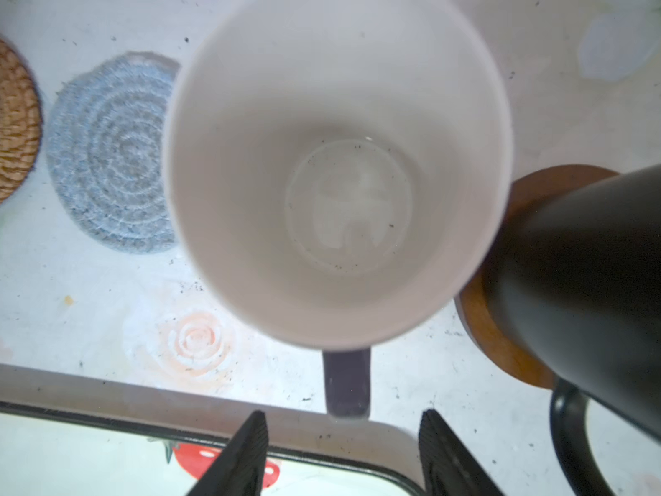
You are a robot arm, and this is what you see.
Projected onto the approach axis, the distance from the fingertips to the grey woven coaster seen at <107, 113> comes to 0.123 m.
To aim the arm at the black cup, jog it 0.070 m right and 0.052 m up.
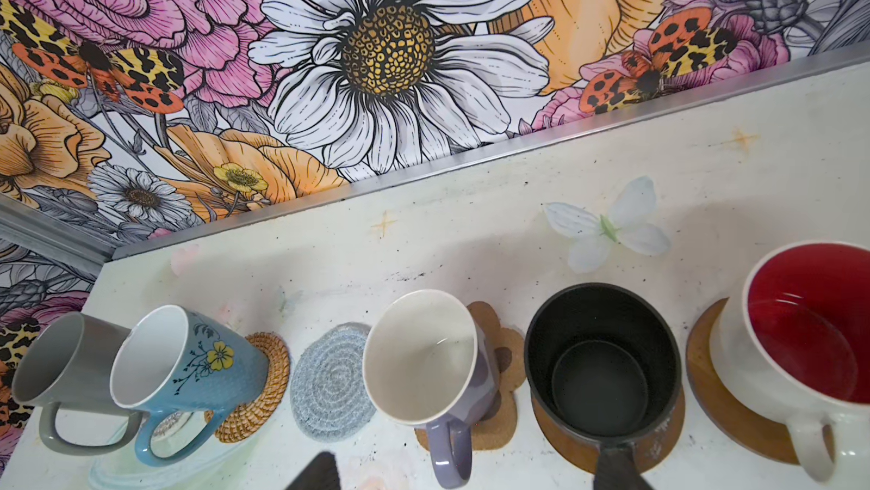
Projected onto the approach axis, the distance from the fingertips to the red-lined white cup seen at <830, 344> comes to 0.129 m.
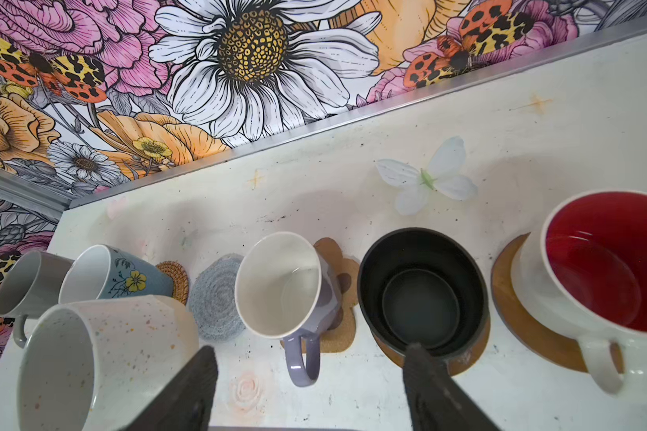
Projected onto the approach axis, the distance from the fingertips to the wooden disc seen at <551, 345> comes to 0.082 m.
